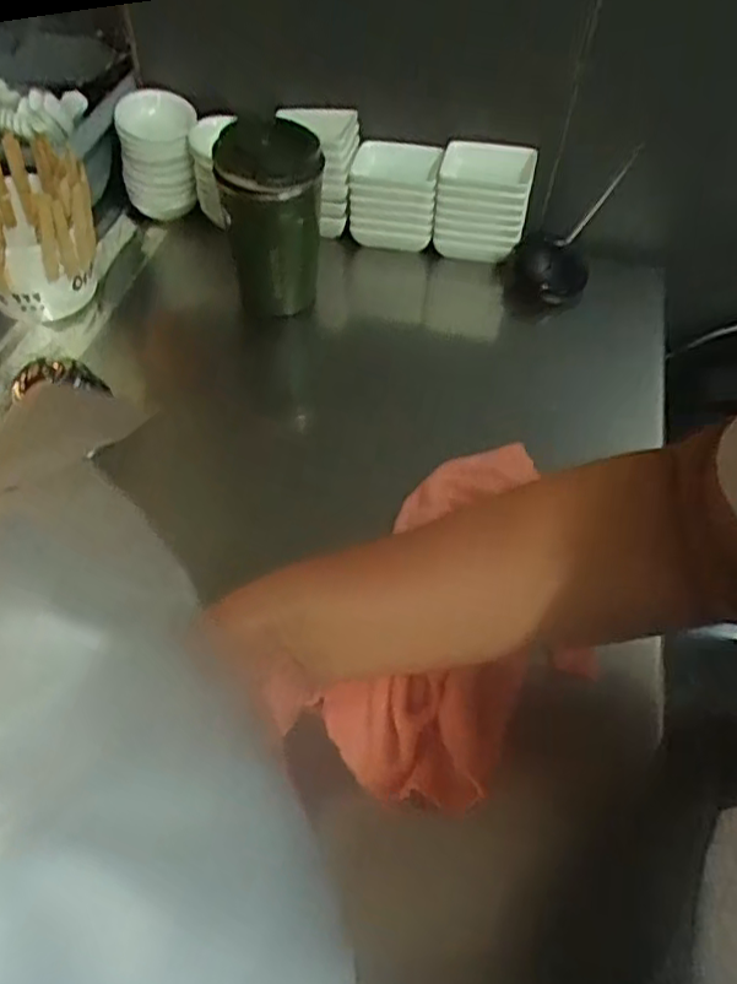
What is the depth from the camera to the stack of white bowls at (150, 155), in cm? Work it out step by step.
Edge pixels: (156, 88), (156, 221)
Physical size across the view ≈ 13.1 cm
Size in pixels = 221 − 88 = 133 px
Focal length ≈ 730 px
Depth = focal length × physical size ÷ size in pixels = 730 × 13.1 ÷ 133 = 71.9 cm
